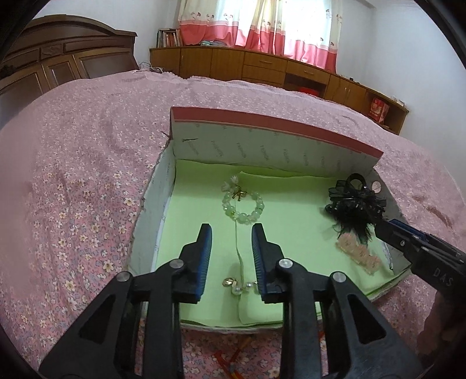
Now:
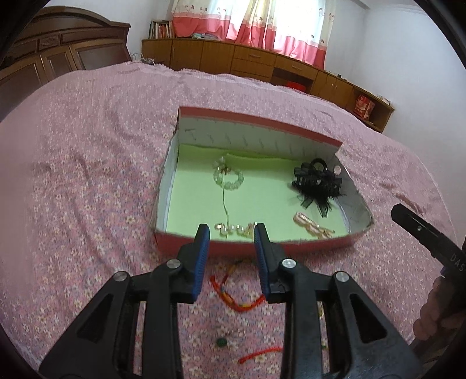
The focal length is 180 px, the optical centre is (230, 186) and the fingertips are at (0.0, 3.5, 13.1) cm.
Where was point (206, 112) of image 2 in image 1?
[209, 115]
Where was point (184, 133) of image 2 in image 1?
[181, 145]
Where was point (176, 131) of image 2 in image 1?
[170, 142]
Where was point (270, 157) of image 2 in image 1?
[298, 175]
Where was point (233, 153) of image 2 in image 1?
[249, 170]
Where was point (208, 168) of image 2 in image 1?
[216, 191]
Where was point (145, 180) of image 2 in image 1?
[129, 210]
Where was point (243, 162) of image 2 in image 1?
[262, 183]
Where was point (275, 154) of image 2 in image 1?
[303, 171]
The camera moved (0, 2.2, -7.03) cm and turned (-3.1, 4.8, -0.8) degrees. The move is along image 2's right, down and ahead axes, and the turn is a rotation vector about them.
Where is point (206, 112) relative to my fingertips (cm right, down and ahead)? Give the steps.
Match in image 1: (209, 115)
Lens distortion: too large to triangulate
Estimated depth: about 22.1 cm
Right of the camera: about -3.2 cm
Down from the camera: about -9.6 cm
Offset = (right, down, depth) - fingertips = (-3.2, -9.6, 22.1) - (0.0, 3.5, 13.1) = (-3.2, -13.1, 9.0) cm
Is that point where the fingertips would close? no
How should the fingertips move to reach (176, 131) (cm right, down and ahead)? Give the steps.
Match in image 1: (170, 142)
Lens distortion: small
Without the rotation = (170, 142) rotated by (3.1, -4.8, 0.8) degrees = (152, 129)
Shift in x = 152 - 176 = -24 px
Pixels from centre = 152 - 230 = -78 px
Depth = (focal length * move right - pixels from centre * move ahead) / shift = (180 * 0 - (-78) * (-7.03)) / (-24) = (0 - 548.34) / (-24) = -548.34 / (-24) = 22.8 cm
Right of the camera: about -7.2 cm
Down from the camera: about -7.4 cm
Offset = (right, down, depth) - fingertips = (-7.2, -7.4, 22.8) - (0.0, 3.5, 13.1) = (-7.2, -10.9, 9.7) cm
Is that point where the fingertips would close? no
